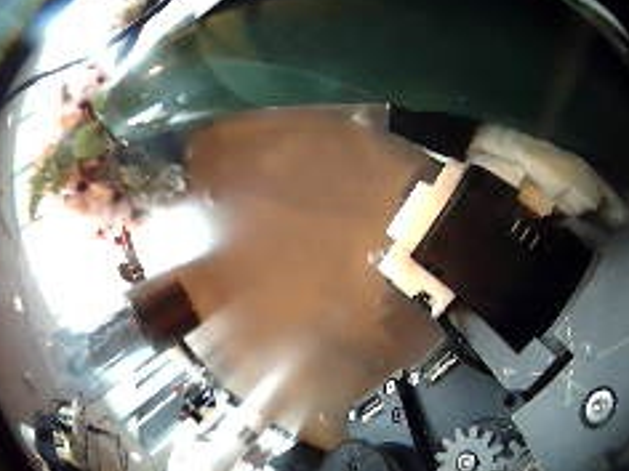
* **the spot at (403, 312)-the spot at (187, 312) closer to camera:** The spot at (403, 312).
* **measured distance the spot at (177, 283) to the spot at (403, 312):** 32.2 cm.
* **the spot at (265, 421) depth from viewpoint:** 37.9 cm.
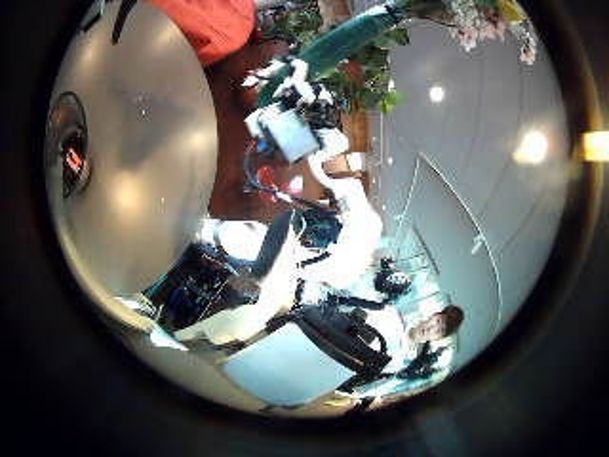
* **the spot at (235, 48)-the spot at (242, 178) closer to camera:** The spot at (235, 48).
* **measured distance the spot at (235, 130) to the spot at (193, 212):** 161.7 cm.
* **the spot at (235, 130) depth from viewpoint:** 181.0 cm.
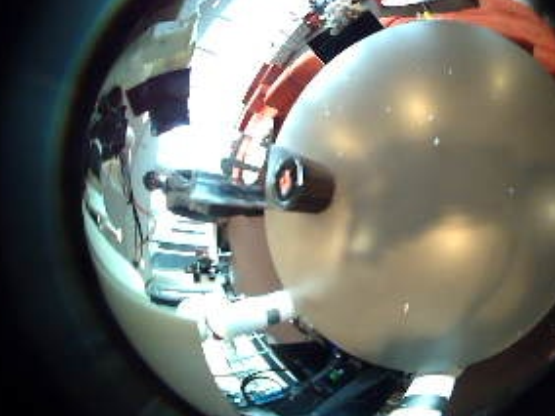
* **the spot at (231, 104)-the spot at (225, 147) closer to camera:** The spot at (225, 147).
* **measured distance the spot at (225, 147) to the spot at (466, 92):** 38.5 cm.
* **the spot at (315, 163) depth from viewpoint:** 29.0 cm.
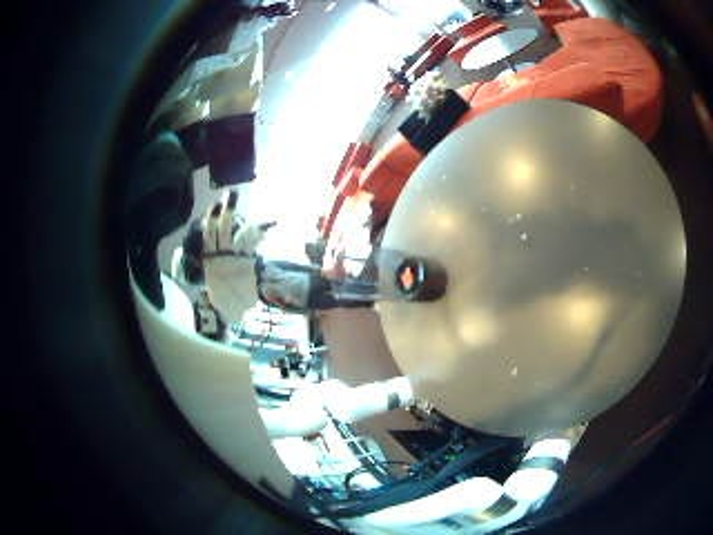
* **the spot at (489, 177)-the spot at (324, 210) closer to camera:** The spot at (489, 177).
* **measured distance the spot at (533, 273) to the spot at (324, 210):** 584.8 cm.
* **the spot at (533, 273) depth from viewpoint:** 27.9 cm.
